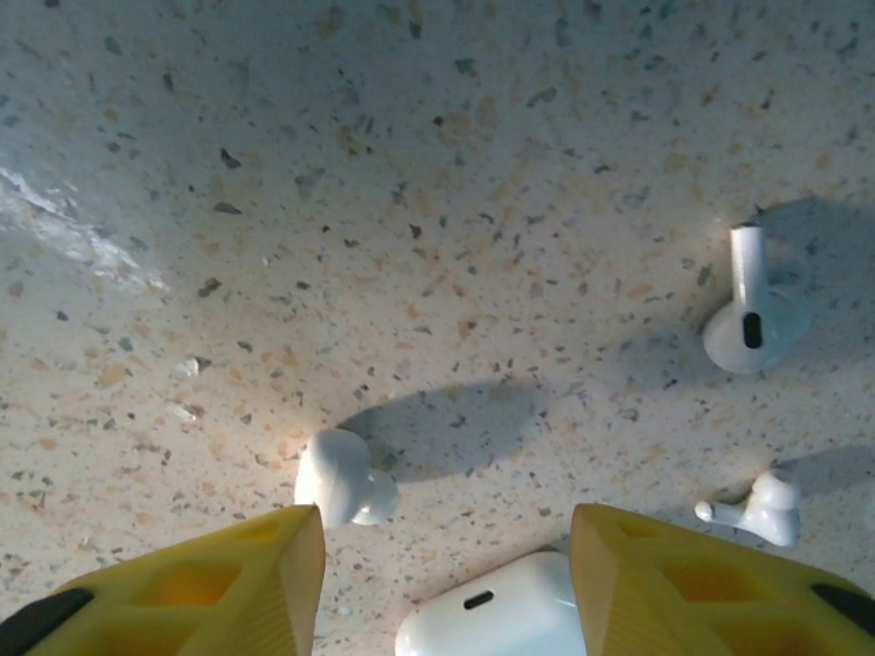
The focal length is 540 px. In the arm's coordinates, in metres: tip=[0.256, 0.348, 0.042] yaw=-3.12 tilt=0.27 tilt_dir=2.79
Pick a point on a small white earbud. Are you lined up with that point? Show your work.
Small white earbud: pixel (339, 479)
Where the gripper would land: (413, 426)
Gap right in the picture ≈ -0.017 m
Gap up in the picture ≈ 0.000 m
Picture right, in the arm's axes = (cos(yaw), sin(yaw)) = (cos(-3.12), sin(-3.12)) = (-1.000, -0.022)
Picture up, in the arm's axes = (-sin(yaw), cos(yaw)) = (0.022, -1.000)
Move = gap right × picture right + gap up × picture up = -0.017 × (-1.000, -0.022) + 0.000 × (0.022, -1.000) = (0.017, 0.000) m
Target = tip + move = (0.256, 0.348) + (0.017, 0.000) = (0.273, 0.348) m
Length of the move = √(0.017² + 0.000²) = 0.017 m
Lined up (within 0.02 m)? 0.017 < 0.02, so yes
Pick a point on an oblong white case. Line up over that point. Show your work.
Oblong white case: pixel (486, 622)
Where the gripper would land: (413, 426)
Gap right in the picture ≈ 0.014 m
Gap up in the picture ≈ -0.058 m
Picture right, in the arm's axes = (cos(yaw), sin(yaw)) = (cos(-3.12), sin(-3.12)) = (-1.000, -0.022)
Picture up, in the arm's axes = (-sin(yaw), cos(yaw)) = (0.022, -1.000)
Move = gap right × picture right + gap up × picture up = 0.014 × (-1.000, -0.022) + (-0.058) × (0.022, -1.000) = (-0.015, 0.058) m
Target = tip + move = (0.256, 0.348) + (-0.015, 0.058) = (0.241, 0.406) m
Length of the move = √((-0.015)² + 0.058²) = 0.060 m
Already lined up (within 0.02 m)? 0.060 ≥ 0.02, so no
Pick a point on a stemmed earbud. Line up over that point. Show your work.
Stemmed earbud: pixel (751, 321)
Where the gripper would land: (413, 426)
Gap right in the picture ≈ 0.066 m
Gap up in the picture ≈ 0.024 m
Picture right, in the arm's axes = (cos(yaw), sin(yaw)) = (cos(-3.12), sin(-3.12)) = (-1.000, -0.022)
Picture up, in the arm's axes = (-sin(yaw), cos(yaw)) = (0.022, -1.000)
Move = gap right × picture right + gap up × picture up = 0.066 × (-1.000, -0.022) + 0.024 × (0.022, -1.000) = (-0.065, -0.025) m
Target = tip + move = (0.256, 0.348) + (-0.065, -0.025) = (0.191, 0.323) m
Length of the move = √((-0.065)² + (-0.025)²) = 0.070 m
Already lined up (within 0.02 m)? 0.070 ≥ 0.02, so no
